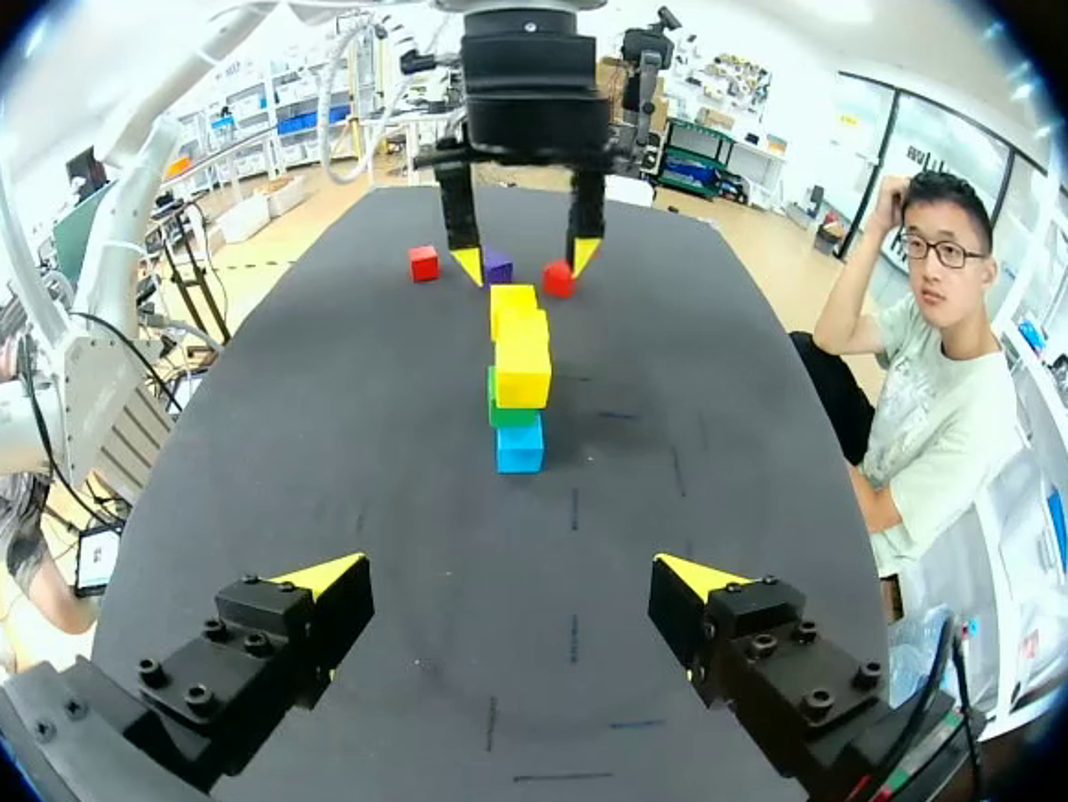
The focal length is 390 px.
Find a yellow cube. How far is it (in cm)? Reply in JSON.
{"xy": [522, 363], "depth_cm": 21.5}
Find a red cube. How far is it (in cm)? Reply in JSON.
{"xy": [425, 258], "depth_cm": 40.0}
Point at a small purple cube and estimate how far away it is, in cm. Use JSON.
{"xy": [499, 267], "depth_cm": 39.1}
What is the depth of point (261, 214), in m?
2.090
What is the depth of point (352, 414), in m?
0.297
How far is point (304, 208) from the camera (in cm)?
228.7
